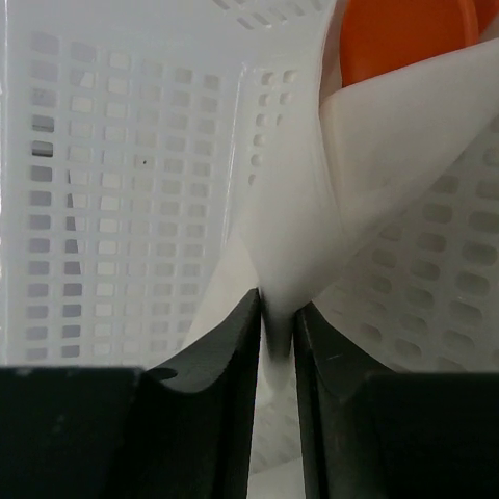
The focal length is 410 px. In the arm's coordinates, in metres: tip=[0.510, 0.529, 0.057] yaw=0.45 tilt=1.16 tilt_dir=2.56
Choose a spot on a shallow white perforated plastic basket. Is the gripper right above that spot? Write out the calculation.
Shallow white perforated plastic basket: at (136, 111)
Where the gripper would land: (342, 284)
Error right in the image ≈ -0.070 m
Error up in the image ≈ 0.079 m
Image right, in the arm's axes = (cos(yaw), sin(yaw)) = (cos(0.45), sin(0.45)) = (0.900, 0.435)
Image up, in the arm's axes = (-sin(yaw), cos(yaw)) = (-0.435, 0.900)
Move = error right × image right + error up × image up = -0.070 × (0.900, 0.435) + 0.079 × (-0.435, 0.900) = (-0.097, 0.041) m
Goal = tip + move = (0.510, 0.529) + (-0.097, 0.041) = (0.413, 0.570) m
Distance to move = √((-0.097)² + 0.041²) = 0.105 m
Lined up (within 0.02 m)? 0.105 ≥ 0.02, so no
